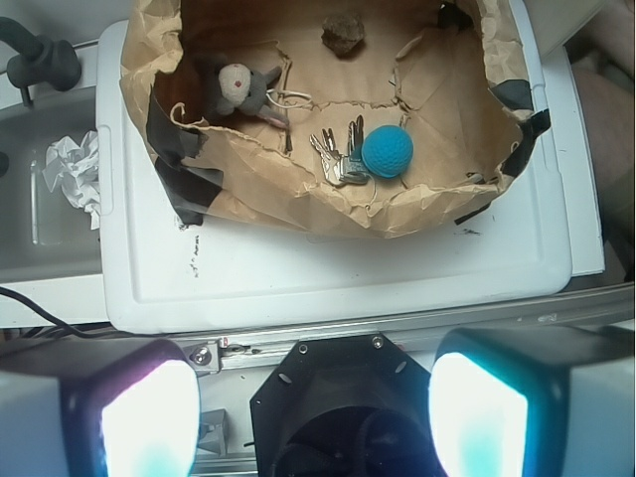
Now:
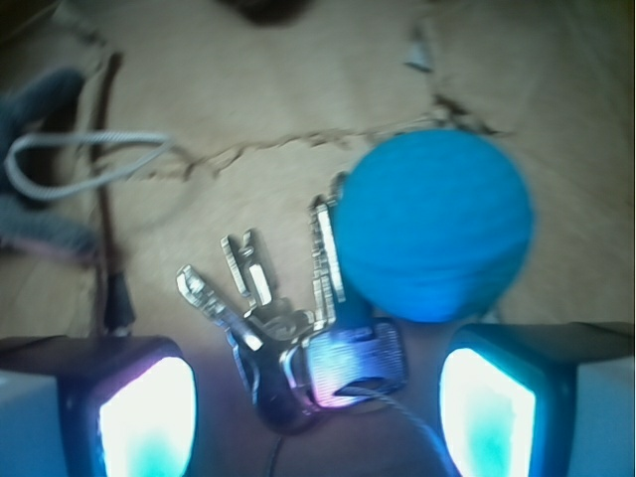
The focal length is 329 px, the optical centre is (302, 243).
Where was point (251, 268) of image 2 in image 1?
[329, 139]
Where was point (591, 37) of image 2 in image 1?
[458, 77]
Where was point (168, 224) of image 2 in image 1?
[305, 123]
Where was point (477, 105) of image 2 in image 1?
[408, 99]
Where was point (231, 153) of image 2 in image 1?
[326, 104]
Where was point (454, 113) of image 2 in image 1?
[399, 101]
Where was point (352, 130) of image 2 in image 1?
[366, 102]
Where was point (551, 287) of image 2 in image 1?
[419, 159]
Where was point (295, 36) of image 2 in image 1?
[352, 66]
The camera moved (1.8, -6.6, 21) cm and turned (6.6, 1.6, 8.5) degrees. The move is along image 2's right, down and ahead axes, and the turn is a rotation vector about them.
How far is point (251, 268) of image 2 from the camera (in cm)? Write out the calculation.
Match in image 1: (329, 139)
Lens distortion: small
Without the rotation = (329, 139) rotated by (-6.6, -1.6, -8.5) degrees = (307, 177)
Disparity in y = 177 − 268 = -91 px
Pixels from centre = 177 − 243 = -66 px
Depth = (focal length × move down − pixels from centre × move ahead) ÷ disparity = (329 × (-6.6) − (-66) × 21) ÷ (-91) = (-2171.4 − (-1386)) ÷ (-91) = -785.4 ÷ (-91) = 8.6 cm
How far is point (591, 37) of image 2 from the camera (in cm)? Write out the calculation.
Match in image 1: (458, 77)
Lens distortion: too large to triangulate
Estimated depth ≈ 9.0 cm
